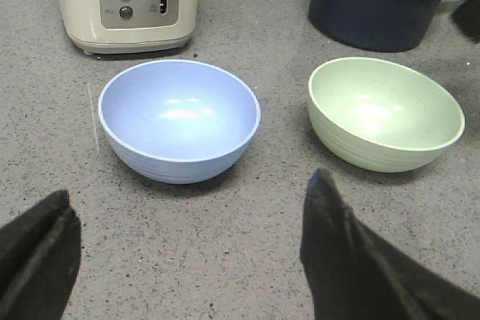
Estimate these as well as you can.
Only counting the approach direction, the blue bowl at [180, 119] is forward of the fingertip plane by twenty-nine centimetres.
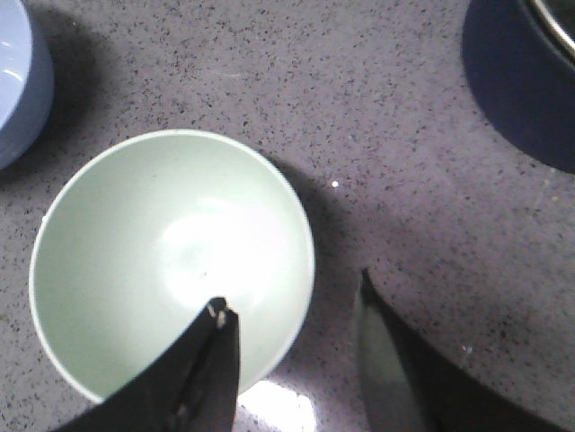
Only counting the approach direction, the green bowl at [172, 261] is forward of the fingertip plane by thirteen centimetres.
